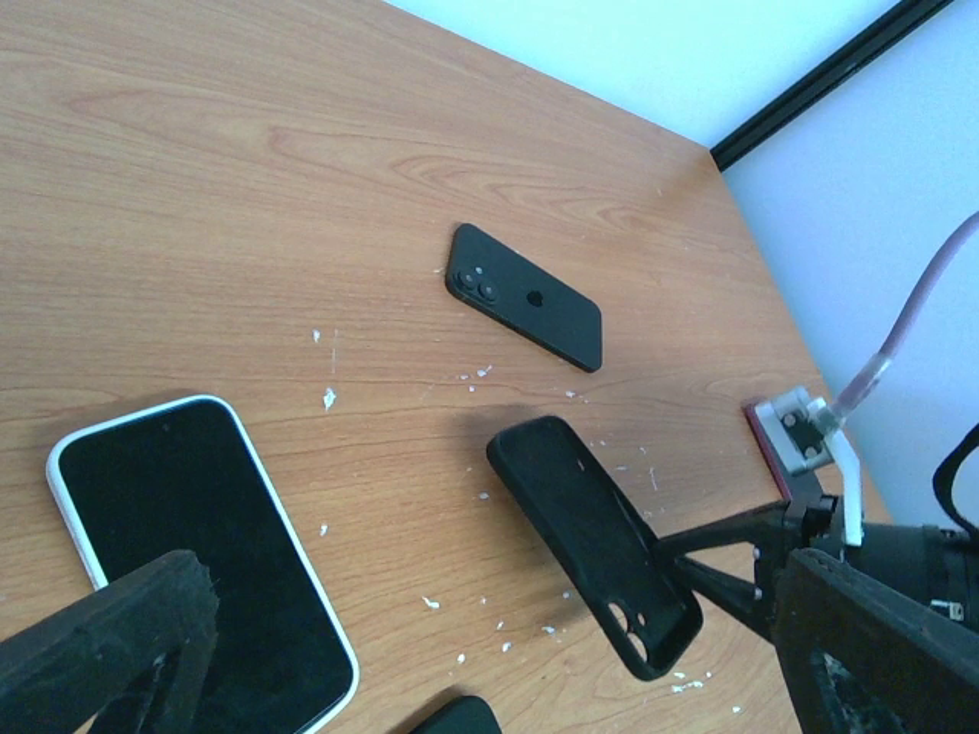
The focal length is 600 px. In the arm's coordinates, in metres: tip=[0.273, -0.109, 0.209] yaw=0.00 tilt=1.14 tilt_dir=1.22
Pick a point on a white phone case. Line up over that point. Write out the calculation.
White phone case: at (55, 480)
Going straight down, the gripper lands at: (186, 689)
Offset right in the image ~ -0.068 m
Offset up in the image ~ 0.065 m
Image right, in the arm's axes = (cos(yaw), sin(yaw)) = (cos(0.00), sin(0.00)) = (1.000, 0.000)
Image up, in the arm's axes = (-sin(yaw), cos(yaw)) = (0.000, 1.000)
Move = offset right * image right + offset up * image up = -0.068 * (1.000, 0.000) + 0.065 * (0.000, 1.000) = (-0.068, 0.065) m
Goal = tip + move = (0.273, -0.109) + (-0.068, 0.065) = (0.205, -0.044) m
Distance to move = sqrt((-0.068)**2 + 0.065**2) = 0.094 m
Lined up before the move (within 0.02 m)? 0.094 >= 0.02, so no
